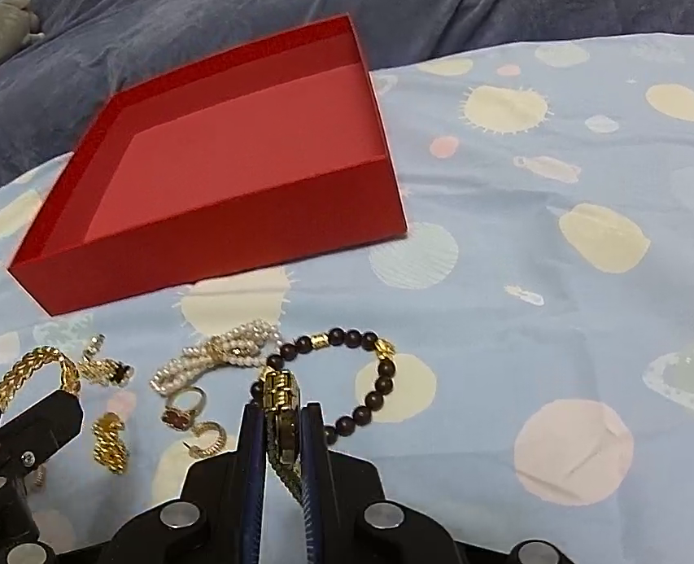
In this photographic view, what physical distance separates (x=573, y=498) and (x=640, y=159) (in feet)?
0.682

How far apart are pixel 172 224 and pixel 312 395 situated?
0.370ft

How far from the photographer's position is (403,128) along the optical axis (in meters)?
0.334

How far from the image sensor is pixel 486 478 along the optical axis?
0.172m

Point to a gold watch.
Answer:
(281,391)

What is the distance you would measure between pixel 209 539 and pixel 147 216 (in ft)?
1.013

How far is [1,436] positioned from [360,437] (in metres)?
0.135

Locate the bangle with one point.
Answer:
[33, 361]

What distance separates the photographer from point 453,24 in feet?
2.425

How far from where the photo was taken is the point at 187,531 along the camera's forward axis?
0.232ft

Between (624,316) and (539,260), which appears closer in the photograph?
(624,316)

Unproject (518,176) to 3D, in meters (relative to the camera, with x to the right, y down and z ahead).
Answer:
(0.100, -0.060, 0.274)

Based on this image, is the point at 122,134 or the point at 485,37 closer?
the point at 122,134

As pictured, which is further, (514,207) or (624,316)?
(514,207)

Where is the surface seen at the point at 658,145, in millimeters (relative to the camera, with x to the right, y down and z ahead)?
(203, -86, 268)

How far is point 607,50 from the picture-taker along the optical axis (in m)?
0.359

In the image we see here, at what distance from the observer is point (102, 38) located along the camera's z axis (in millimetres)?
858

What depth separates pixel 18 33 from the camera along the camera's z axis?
102.2cm

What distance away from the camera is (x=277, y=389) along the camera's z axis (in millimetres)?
131
